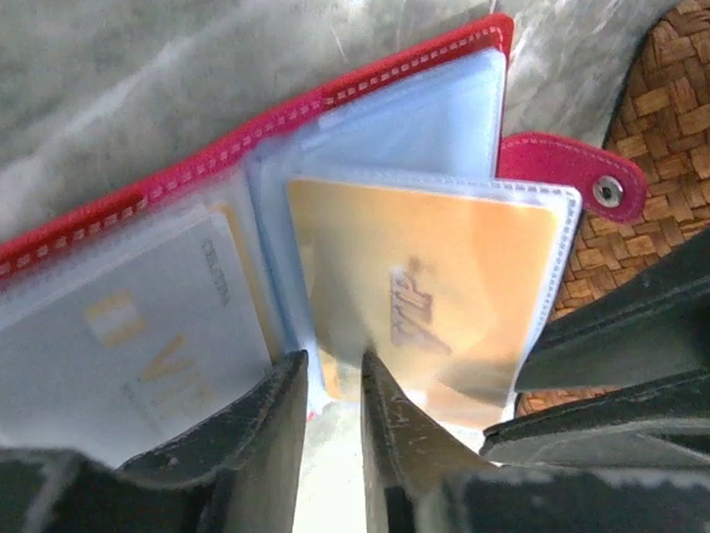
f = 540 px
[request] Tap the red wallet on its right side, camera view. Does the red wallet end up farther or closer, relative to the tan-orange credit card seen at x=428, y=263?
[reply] closer
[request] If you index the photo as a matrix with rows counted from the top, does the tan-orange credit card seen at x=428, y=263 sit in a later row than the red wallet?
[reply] yes
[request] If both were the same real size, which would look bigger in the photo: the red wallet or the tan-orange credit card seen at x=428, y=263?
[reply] the tan-orange credit card
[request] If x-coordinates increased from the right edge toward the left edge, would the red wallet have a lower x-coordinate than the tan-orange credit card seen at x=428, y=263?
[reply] yes
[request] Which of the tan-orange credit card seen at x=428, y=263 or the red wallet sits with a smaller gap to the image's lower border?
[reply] the tan-orange credit card
